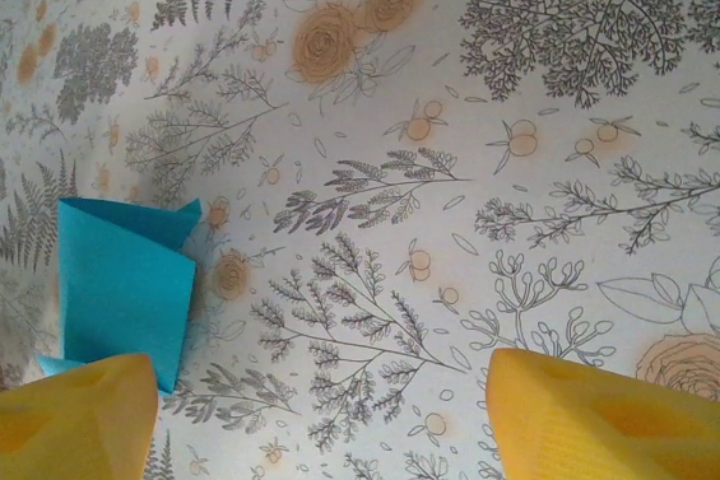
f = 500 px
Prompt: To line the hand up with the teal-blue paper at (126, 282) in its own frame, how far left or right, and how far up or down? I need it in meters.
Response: 0.114 meters left / 0.106 meters down.

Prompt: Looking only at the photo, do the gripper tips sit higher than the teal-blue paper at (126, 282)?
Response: No.

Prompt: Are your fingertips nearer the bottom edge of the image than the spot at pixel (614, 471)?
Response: No.

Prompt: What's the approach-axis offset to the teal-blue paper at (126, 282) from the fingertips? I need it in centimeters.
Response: 17.7 centimeters.

